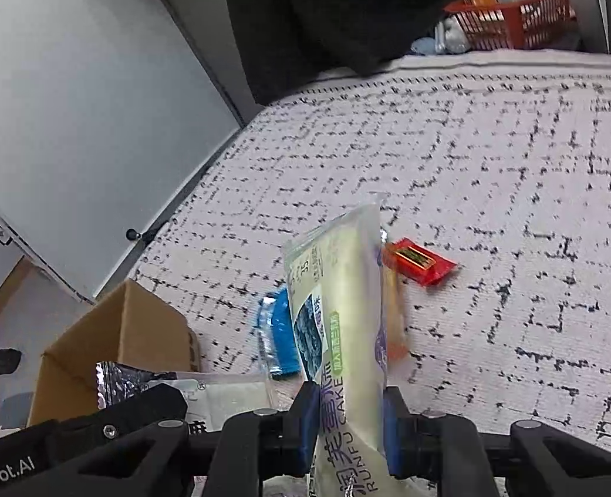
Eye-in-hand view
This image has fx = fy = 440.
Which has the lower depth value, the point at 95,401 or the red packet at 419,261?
Closer: the red packet at 419,261
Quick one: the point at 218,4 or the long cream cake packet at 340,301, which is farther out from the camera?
Farther: the point at 218,4
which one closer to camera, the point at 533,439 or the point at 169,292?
The point at 533,439 is in front.
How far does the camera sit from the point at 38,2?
Approximately 110.3 cm.
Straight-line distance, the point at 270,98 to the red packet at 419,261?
approx 51.0 cm
